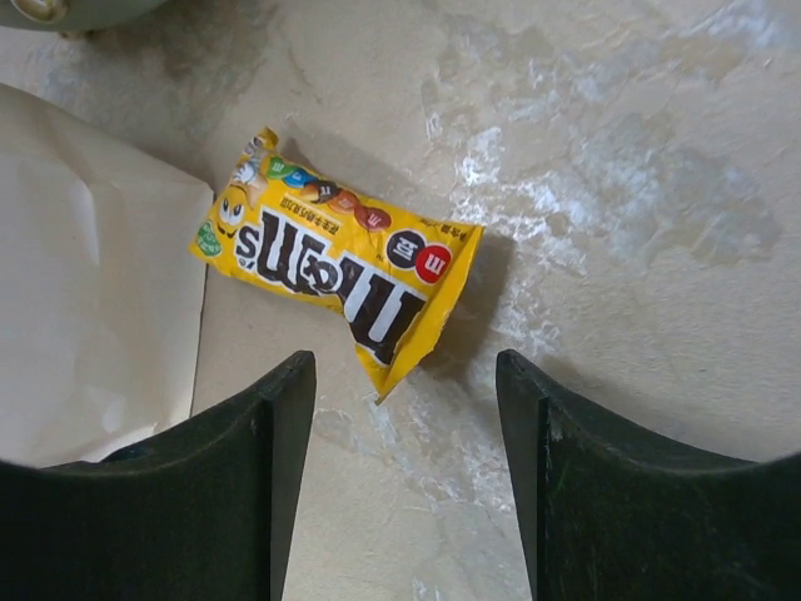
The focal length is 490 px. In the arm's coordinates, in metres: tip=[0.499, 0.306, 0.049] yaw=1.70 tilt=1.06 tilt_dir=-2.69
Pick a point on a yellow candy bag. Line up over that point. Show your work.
Yellow candy bag: at (338, 256)
Spot straight below the gripper: (417, 358)
Offset right in the image ≈ -0.022 m
Offset up in the image ≈ 0.033 m
Image right, in the arm's axes = (cos(yaw), sin(yaw)) = (cos(1.70), sin(1.70)) = (-0.129, 0.992)
Image up, in the arm's axes = (-sin(yaw), cos(yaw)) = (-0.992, -0.129)
Move = offset right × image right + offset up × image up = -0.022 × (-0.129, 0.992) + 0.033 × (-0.992, -0.129) = (-0.030, -0.026) m
Goal = tip + move = (0.499, 0.306) + (-0.030, -0.026) = (0.469, 0.280) m
Distance to move = √((-0.030)² + (-0.026)²) = 0.040 m
Already lined up (within 0.02 m)? 0.040 ≥ 0.02, so no
